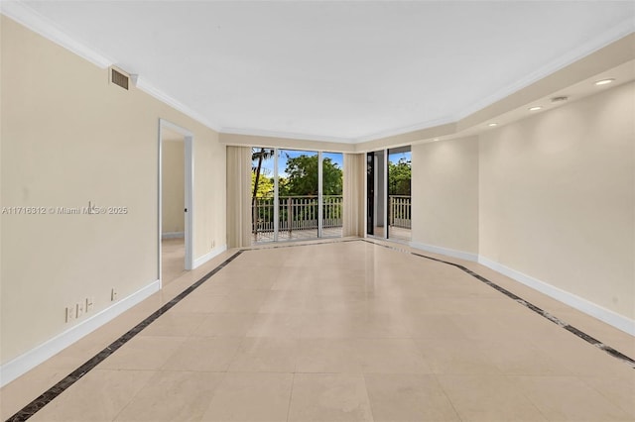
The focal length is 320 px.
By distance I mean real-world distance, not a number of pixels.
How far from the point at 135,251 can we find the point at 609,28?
4.86 meters

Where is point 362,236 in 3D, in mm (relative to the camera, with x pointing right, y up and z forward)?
(1204, -675, 8578)

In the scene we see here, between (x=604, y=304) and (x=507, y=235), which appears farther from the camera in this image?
(x=507, y=235)

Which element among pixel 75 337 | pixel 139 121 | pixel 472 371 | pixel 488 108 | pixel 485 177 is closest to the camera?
pixel 472 371

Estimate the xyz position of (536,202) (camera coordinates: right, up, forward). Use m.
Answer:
(2.82, 0.11, 4.14)

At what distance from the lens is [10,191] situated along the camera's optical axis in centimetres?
212

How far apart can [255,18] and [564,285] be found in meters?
4.18

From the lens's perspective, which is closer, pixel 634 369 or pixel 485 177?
pixel 634 369

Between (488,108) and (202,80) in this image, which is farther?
(488,108)

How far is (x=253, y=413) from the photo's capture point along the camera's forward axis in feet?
5.89

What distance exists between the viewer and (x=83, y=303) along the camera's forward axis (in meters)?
2.78

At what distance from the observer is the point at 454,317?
3168 mm

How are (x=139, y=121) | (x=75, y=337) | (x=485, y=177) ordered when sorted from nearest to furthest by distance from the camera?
(x=75, y=337)
(x=139, y=121)
(x=485, y=177)

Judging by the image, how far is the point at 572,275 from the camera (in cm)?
353

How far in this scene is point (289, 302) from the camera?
362 centimetres

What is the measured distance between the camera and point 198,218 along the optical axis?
5.41 metres

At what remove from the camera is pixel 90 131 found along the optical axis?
9.38 feet

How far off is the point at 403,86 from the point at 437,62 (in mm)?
748

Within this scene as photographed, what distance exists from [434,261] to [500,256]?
1096mm

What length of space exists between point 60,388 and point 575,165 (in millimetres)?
4944

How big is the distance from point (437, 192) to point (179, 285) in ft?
16.3

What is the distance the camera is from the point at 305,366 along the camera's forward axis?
2.29 m

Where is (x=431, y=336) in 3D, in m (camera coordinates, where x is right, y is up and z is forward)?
(0.98, -1.08, 2.76)
